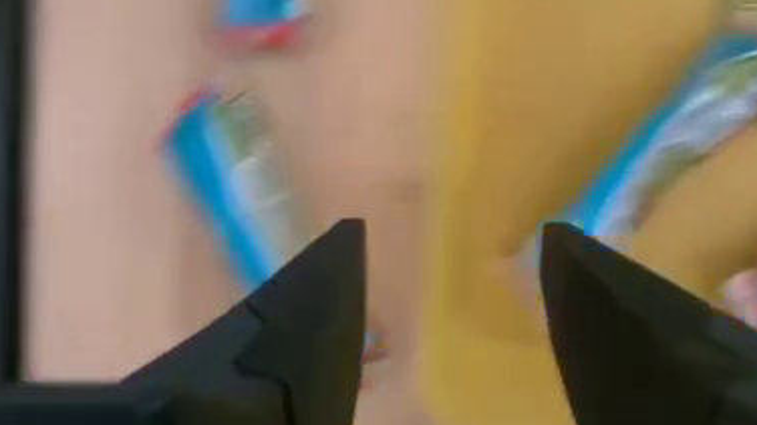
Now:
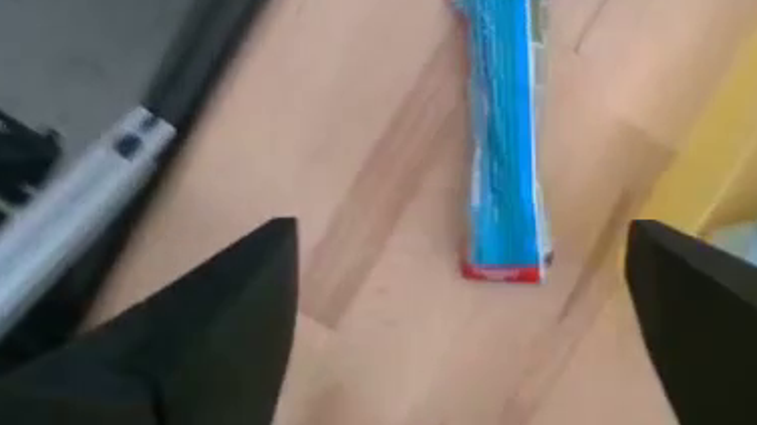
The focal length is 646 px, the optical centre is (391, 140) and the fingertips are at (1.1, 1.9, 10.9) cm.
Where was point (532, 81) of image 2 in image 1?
[250, 202]
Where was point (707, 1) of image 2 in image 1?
[398, 23]
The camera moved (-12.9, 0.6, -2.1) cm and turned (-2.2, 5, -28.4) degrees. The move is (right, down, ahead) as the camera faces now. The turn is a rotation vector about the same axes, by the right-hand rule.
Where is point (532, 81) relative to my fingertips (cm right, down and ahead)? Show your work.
Same point in image 1: (250, 202)
Lens distortion: small
With the camera's turn undone = (250, 202) rotated by (2.2, -5, 28.4) degrees = (185, 89)
Disparity in x = 185 - 532 = -347 px
Pixels from centre = 185 - 391 = -206 px
Depth = (focal length * move right - pixels from centre * move ahead) / disparity = (646 * (-12.9) - (-206) * (-2.1)) / (-347) = (-8333.4 - 432.6) / (-347) = -8766 / (-347) = 25.3 cm
Right of the camera = (x - centre x) * depth / focal length = (532 - 391) * 25.3 / 646 = 5.5 cm
Down from the camera = (y - centre y) * depth / focal length = (81 - 140) * 25.3 / 646 = -2.3 cm
From the fingertips = (right, down, depth) - fingertips = (5.5, -2.3, 25.3) - (1.1, 1.9, 10.9) = (4.4, -4.2, 14.4) cm
Between the fingers? no
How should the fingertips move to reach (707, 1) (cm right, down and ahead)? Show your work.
Same point in image 1: (398, 23)
Lens distortion: small
With the camera's turn undone = (398, 23) rotated by (2.2, -5, 28.4) degrees = (405, 2)
Disparity in x = 405 - 707 = -302 px
Pixels from centre = 405 - 391 = 14 px
Depth = (focal length * move right - pixels from centre * move ahead) / disparity = (646 * (-12.9) - 14 * (-2.1)) / (-302) = (-8333.4 - (-29.4)) / (-302) = -8304 / (-302) = 27.5 cm
Right of the camera ~ 13.6 cm
Down from the camera ~ -6.0 cm
From the fingertips = (right, down, depth) - fingertips = (13.6, -6.0, 27.5) - (1.1, 1.9, 10.9) = (12.5, -7.9, 16.6) cm
Between the fingers? no
